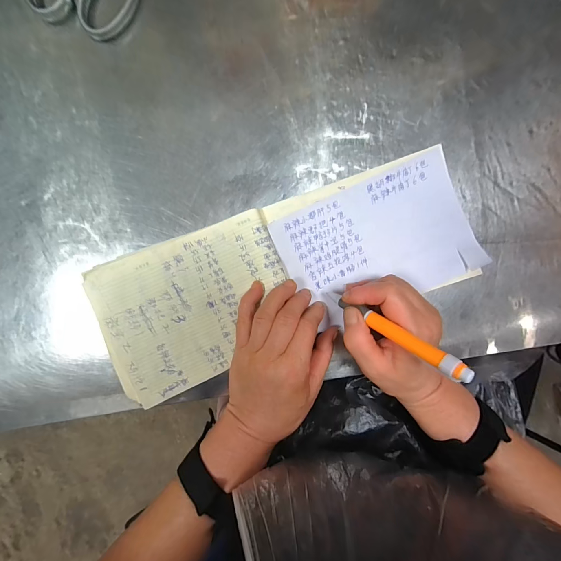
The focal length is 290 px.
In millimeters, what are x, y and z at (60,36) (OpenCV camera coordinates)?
(-203, -225, 276)

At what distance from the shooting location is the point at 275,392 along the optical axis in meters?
0.240

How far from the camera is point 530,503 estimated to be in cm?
22.3

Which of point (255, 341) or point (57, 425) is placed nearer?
point (255, 341)

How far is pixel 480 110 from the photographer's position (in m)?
0.285

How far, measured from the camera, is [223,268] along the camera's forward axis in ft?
0.912

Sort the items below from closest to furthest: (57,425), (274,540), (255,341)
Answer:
(274,540)
(255,341)
(57,425)

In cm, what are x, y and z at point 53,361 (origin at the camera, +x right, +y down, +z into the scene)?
(-21.6, 7.8, 28.0)

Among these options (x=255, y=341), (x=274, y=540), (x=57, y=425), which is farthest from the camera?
(x=57, y=425)

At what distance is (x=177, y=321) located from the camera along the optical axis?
276mm

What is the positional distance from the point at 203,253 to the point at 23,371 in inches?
7.93

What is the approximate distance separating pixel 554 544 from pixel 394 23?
407 millimetres

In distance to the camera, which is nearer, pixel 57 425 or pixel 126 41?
pixel 126 41

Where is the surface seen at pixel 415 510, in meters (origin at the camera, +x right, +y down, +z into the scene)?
(0.084, 0.143, 0.180)

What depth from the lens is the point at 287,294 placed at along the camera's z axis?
0.262 m

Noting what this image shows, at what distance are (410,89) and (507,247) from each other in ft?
0.593

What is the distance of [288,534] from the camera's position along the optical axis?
15.6 cm

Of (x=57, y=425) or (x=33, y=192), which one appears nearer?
(x=33, y=192)

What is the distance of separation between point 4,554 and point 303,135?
5.169 ft

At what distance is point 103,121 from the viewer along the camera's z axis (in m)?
0.279

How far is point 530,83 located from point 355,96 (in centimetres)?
17.2

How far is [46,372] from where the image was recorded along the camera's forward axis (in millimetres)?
279

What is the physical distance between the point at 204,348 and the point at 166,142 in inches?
7.85
